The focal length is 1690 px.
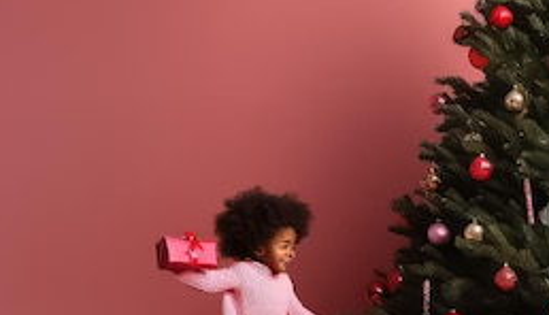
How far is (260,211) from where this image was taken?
15.6ft

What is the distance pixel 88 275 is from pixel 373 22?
1.26 metres

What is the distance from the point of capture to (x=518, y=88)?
4.65 meters

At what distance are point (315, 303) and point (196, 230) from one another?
457mm

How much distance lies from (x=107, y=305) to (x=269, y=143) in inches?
29.5

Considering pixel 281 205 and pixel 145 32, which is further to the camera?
pixel 145 32

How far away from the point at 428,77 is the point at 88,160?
116 cm

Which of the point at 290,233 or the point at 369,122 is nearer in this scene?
the point at 290,233

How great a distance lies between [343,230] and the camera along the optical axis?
5573mm

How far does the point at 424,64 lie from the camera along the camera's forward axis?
562cm

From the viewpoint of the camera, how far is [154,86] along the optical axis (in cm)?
562

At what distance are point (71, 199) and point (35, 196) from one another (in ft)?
0.39

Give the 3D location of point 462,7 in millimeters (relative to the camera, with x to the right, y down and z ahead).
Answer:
(627, -499, 5603)

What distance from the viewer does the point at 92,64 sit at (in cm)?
563

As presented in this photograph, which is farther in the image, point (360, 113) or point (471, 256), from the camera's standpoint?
point (360, 113)

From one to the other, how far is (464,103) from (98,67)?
1.36m

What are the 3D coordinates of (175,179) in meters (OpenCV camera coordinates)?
(-0.33, 0.07, 5.60)

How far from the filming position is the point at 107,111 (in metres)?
5.62

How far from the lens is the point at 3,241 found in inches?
220

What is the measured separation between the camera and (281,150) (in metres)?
5.60

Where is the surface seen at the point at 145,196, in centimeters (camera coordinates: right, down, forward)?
(-42, 13, 560)
